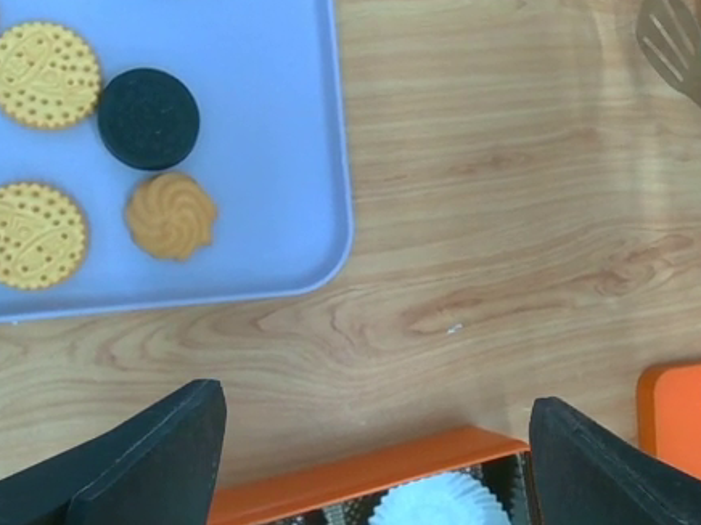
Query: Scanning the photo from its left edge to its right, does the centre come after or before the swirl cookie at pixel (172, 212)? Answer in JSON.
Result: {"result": "after"}
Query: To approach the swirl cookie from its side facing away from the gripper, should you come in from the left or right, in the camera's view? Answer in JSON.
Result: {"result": "left"}
